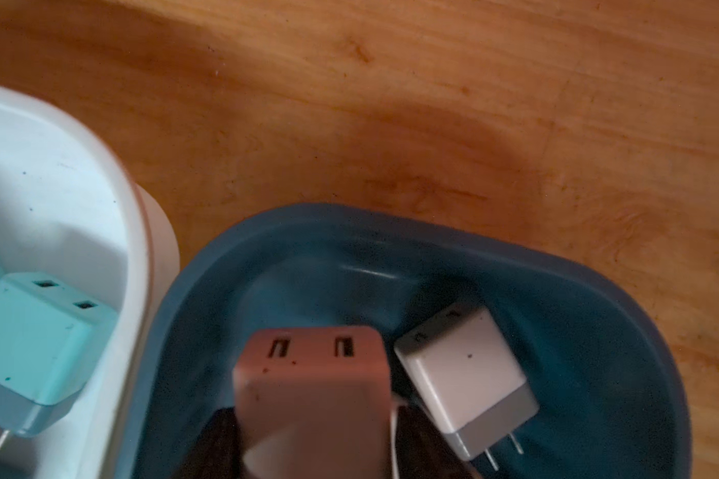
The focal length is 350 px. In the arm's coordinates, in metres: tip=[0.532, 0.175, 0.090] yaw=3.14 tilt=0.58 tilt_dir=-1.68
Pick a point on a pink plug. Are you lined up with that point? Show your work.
Pink plug: pixel (309, 387)
Where the gripper would land: (318, 426)
Error right in the picture ~ -0.004 m
Error up in the picture ~ 0.015 m
Picture right, in the arm's axes = (cos(yaw), sin(yaw)) = (cos(3.14), sin(3.14)) = (-1.000, 0.002)
Picture up, in the arm's axes = (-sin(yaw), cos(yaw)) = (-0.002, -1.000)
Move = error right * picture right + error up * picture up = -0.004 * (-1.000, 0.002) + 0.015 * (-0.002, -1.000) = (0.004, -0.015) m
New position = tip + move = (0.532, 0.175) + (0.004, -0.015) = (0.536, 0.160) m
Distance to move = sqrt(0.004**2 + (-0.015)**2) = 0.016 m
Lined up (within 0.02 m)? 0.016 < 0.02, so yes
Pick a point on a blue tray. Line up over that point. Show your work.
Blue tray: pixel (582, 302)
Where the gripper would land: (318, 426)
Error right in the picture ~ 0.086 m
Error up in the picture ~ 0.030 m
Picture right, in the arm's axes = (cos(yaw), sin(yaw)) = (cos(3.14), sin(3.14)) = (-1.000, 0.002)
Picture up, in the arm's axes = (-sin(yaw), cos(yaw)) = (-0.002, -1.000)
Move = error right * picture right + error up * picture up = 0.086 * (-1.000, 0.002) + 0.030 * (-0.002, -1.000) = (-0.086, -0.030) m
New position = tip + move = (0.532, 0.175) + (-0.086, -0.030) = (0.446, 0.145) m
Distance to move = sqrt((-0.086)**2 + (-0.030)**2) = 0.091 m
Already lined up (within 0.02 m)? 0.091 >= 0.02, so no
